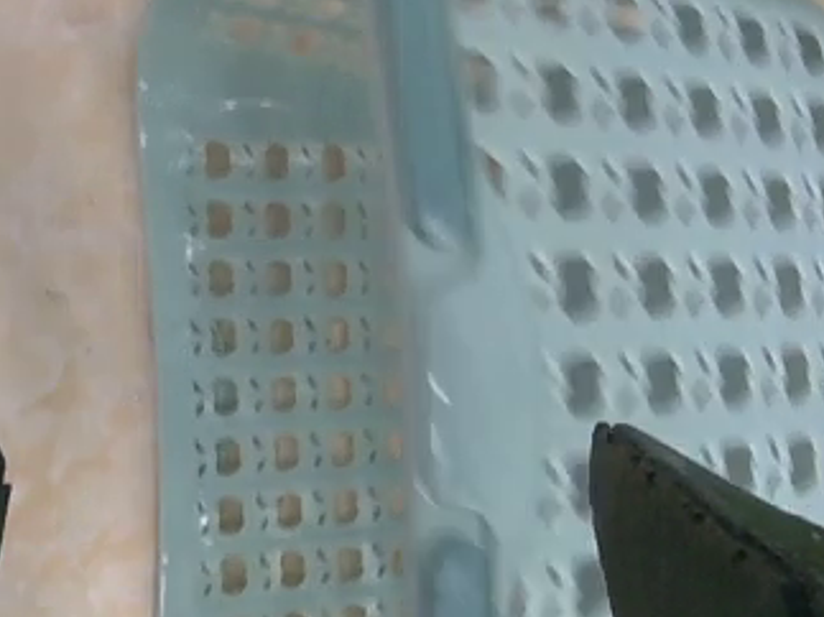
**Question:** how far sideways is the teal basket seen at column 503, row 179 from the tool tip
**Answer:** Approximately 0.042 metres to the right.

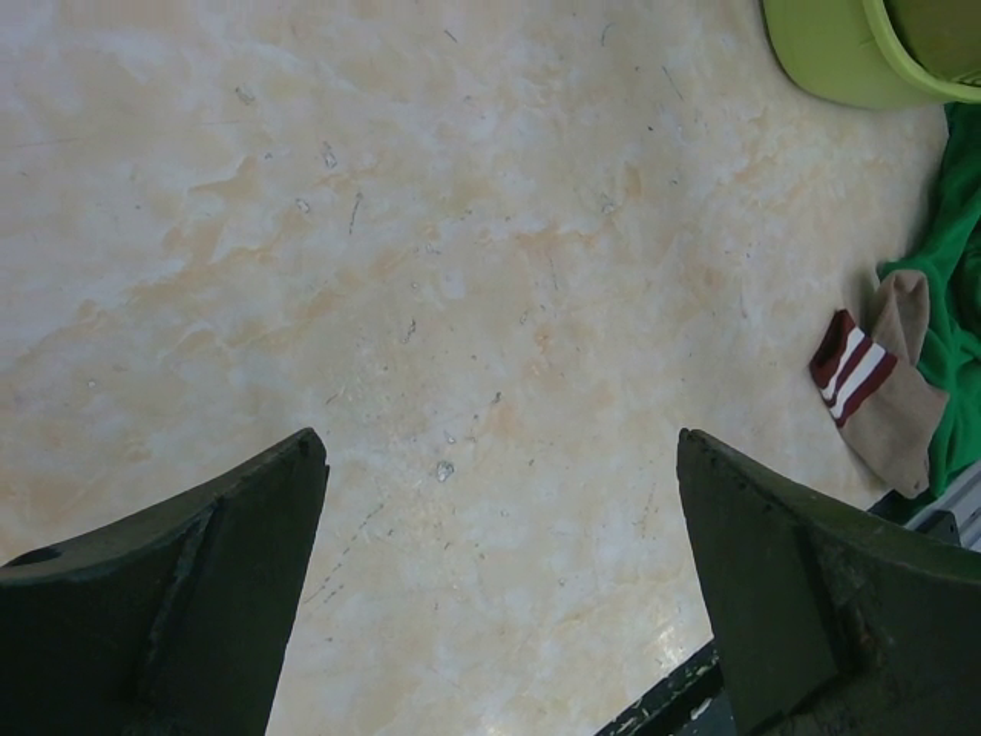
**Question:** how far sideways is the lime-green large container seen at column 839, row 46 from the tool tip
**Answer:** Approximately 0.209 metres to the right.

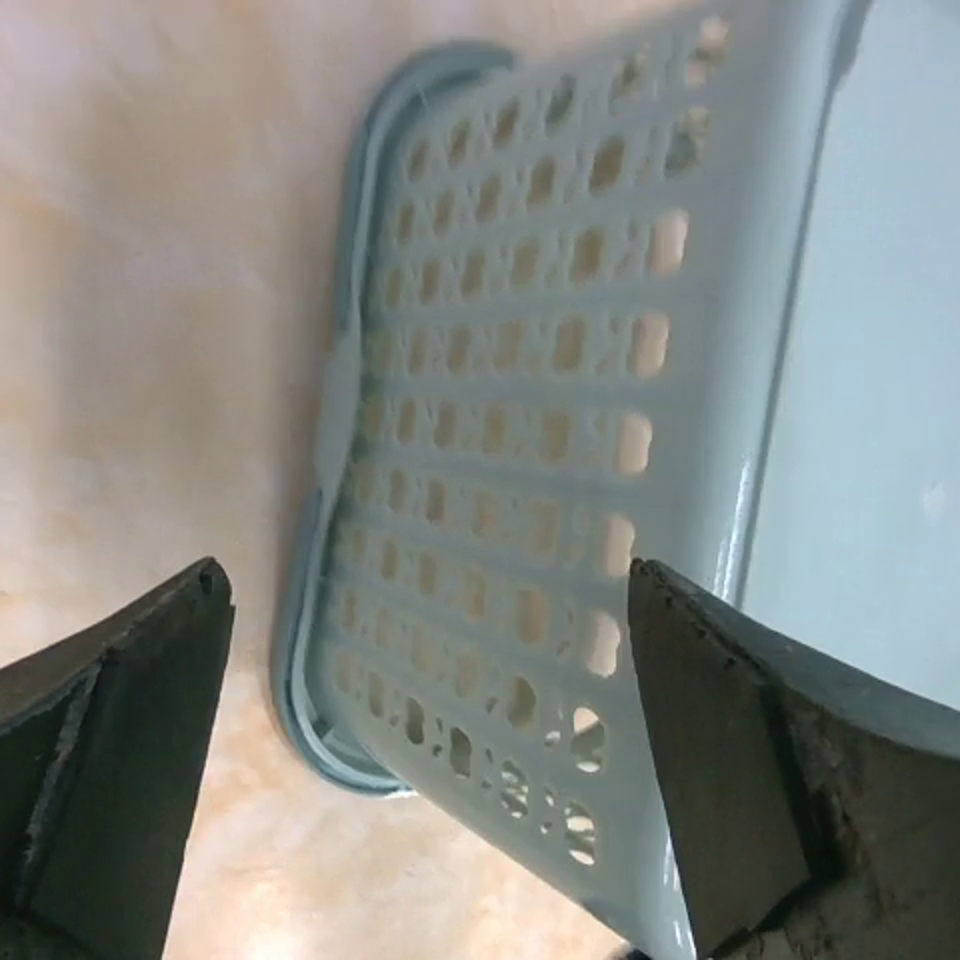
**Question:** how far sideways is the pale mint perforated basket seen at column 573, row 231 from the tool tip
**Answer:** Approximately 0.036 metres to the right.

